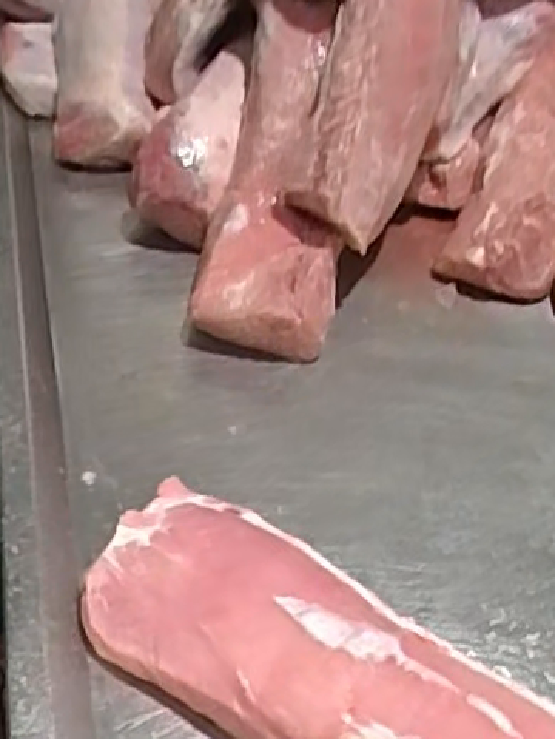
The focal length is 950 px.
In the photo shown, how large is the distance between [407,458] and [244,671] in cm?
28.0

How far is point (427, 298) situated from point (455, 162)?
0.587ft

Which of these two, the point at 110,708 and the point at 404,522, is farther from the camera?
the point at 404,522

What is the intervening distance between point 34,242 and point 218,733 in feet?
1.763

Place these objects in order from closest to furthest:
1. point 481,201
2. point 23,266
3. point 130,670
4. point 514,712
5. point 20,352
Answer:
point 514,712 → point 130,670 → point 20,352 → point 23,266 → point 481,201

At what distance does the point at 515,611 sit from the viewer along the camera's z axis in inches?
26.12

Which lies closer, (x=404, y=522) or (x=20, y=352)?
(x=404, y=522)

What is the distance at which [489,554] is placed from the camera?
70.0 cm

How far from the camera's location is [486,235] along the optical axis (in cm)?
92.6

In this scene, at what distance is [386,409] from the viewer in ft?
2.689

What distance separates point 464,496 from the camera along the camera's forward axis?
750 millimetres

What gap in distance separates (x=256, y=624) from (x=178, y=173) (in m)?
0.480

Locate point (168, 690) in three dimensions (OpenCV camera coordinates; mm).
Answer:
(-67, 199, 575)

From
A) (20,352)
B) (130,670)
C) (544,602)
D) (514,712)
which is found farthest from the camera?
(20,352)

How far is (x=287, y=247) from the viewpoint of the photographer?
84.9 cm

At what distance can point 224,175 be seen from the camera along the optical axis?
0.920 meters

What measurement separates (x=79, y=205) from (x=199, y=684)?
59.5 cm

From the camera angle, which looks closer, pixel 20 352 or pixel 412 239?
pixel 20 352

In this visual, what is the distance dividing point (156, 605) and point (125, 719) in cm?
7.2

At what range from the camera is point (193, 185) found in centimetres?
91.2

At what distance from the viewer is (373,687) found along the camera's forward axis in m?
0.538

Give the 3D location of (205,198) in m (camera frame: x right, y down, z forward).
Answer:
(-0.069, -0.164, 0.922)

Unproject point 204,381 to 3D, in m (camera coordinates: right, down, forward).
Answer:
(-0.064, 0.011, 0.823)
